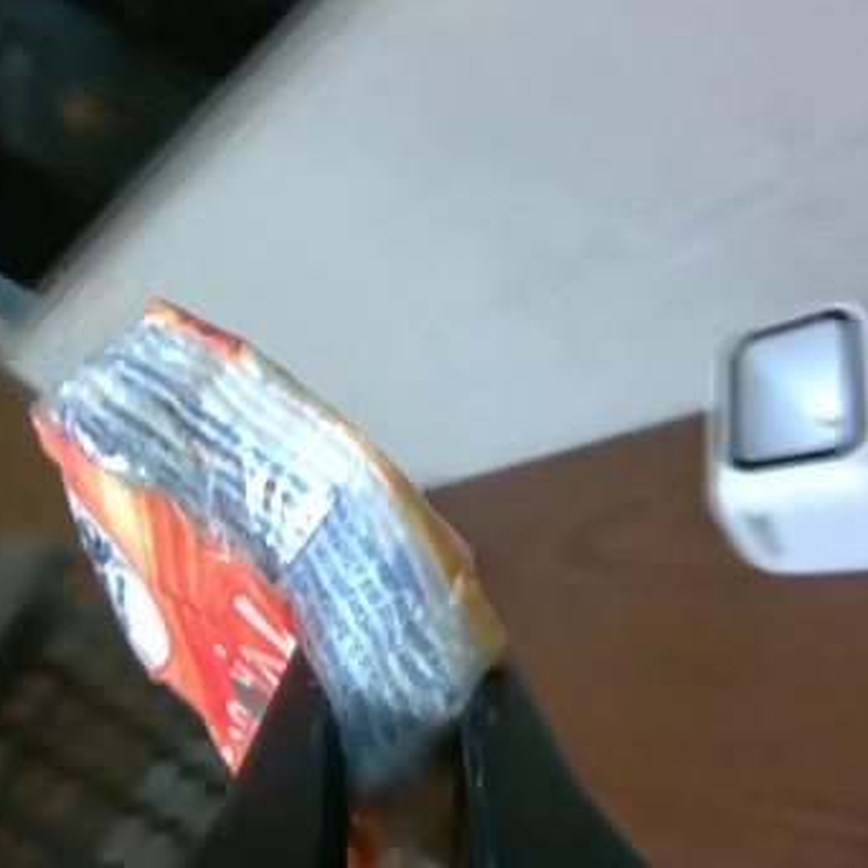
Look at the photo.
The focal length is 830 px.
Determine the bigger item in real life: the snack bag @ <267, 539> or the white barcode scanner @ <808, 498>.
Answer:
The white barcode scanner.
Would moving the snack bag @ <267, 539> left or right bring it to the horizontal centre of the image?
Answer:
Right.
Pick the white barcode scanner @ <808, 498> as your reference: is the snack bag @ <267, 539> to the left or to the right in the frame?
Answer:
Left.
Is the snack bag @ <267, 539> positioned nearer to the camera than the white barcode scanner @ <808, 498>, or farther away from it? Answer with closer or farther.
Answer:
Closer.
